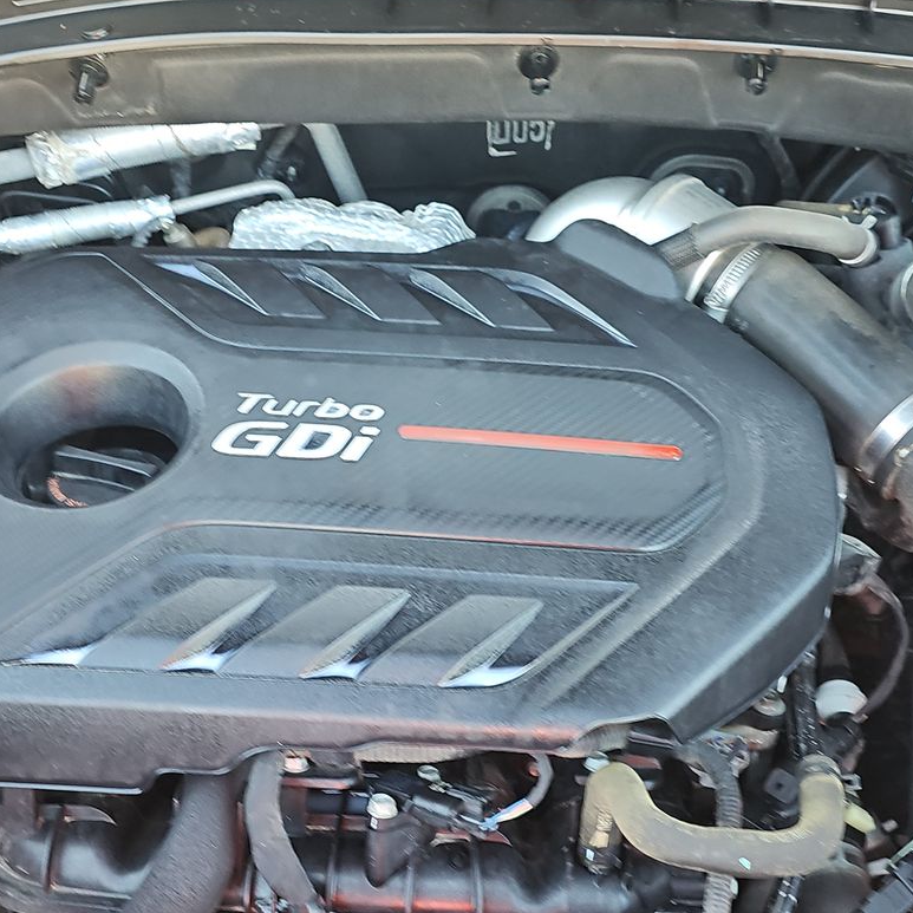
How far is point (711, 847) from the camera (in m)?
0.604
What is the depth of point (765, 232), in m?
0.724
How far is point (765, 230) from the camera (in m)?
0.724
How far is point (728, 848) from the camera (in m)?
0.604
